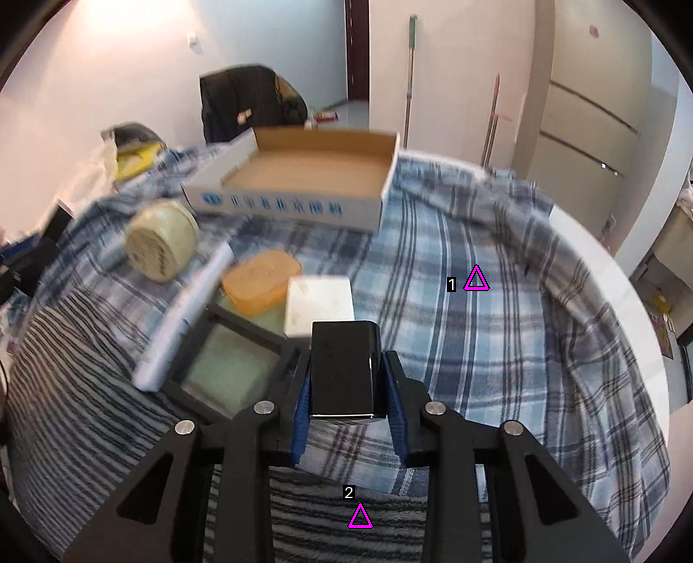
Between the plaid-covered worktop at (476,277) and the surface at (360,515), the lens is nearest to the surface at (360,515).
